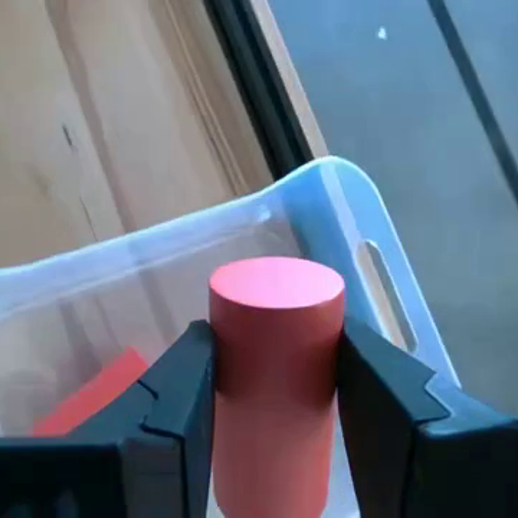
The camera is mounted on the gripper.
Question: I want to know the distance between the gripper fingertips and the red round block located at 275,308.
Answer: 2.6 cm.

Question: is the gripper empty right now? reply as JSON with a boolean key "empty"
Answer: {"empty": false}

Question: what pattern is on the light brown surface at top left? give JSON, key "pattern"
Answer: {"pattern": "wood grain"}

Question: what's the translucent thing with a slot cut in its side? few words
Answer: a plastic bin with a handle hole

